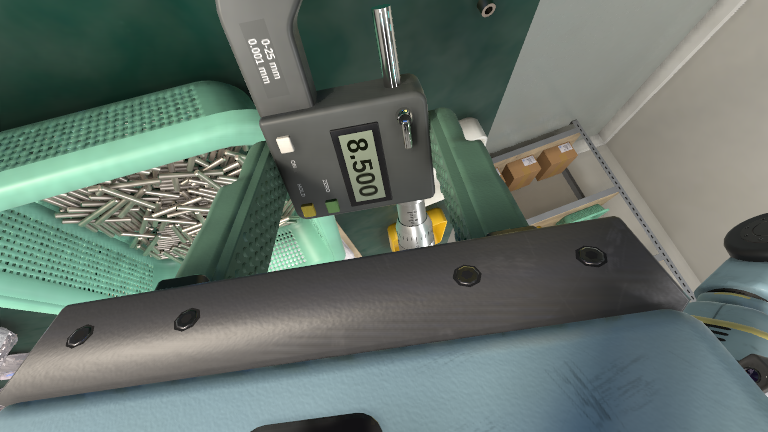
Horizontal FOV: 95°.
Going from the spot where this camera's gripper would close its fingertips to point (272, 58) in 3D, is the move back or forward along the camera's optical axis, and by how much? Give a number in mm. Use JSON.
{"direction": "back", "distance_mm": 33}

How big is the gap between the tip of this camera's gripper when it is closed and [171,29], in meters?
0.128

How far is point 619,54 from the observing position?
186.2 centimetres

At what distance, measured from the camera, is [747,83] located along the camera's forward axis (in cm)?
174.7

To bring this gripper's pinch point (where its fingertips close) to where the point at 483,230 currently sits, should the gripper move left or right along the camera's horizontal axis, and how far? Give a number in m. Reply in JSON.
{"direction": "right", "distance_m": 0.036}

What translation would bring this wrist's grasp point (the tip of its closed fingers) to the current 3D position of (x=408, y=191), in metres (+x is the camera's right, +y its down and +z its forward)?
(0.023, 0.019, 0.000)

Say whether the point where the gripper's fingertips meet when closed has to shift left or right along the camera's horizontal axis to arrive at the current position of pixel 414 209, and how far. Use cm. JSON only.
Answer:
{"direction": "right", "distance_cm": 2.6}

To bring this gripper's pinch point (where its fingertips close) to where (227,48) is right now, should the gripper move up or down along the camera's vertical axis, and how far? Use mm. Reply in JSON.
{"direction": "up", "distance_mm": 69}

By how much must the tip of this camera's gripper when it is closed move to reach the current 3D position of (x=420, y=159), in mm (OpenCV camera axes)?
(27, 7, -9)

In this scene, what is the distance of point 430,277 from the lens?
62 millimetres

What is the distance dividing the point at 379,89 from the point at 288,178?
1.94 inches

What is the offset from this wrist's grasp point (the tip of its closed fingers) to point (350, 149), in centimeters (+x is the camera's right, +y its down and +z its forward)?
(0.0, 0.4, -1.5)

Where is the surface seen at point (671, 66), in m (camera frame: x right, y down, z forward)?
(1.668, -0.867, 2.067)

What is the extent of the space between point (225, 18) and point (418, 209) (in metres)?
0.102

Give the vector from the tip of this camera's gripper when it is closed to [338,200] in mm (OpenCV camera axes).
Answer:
(-7, 23, 1)

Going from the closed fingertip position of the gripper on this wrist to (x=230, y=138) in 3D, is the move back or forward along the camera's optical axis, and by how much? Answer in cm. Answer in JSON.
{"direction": "forward", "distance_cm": 2.6}

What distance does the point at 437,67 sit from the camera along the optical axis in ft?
0.948

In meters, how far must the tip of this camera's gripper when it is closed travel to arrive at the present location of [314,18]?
0.112

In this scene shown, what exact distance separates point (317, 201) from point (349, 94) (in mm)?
46

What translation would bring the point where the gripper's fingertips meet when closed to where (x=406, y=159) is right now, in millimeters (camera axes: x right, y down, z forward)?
(21, 7, -10)
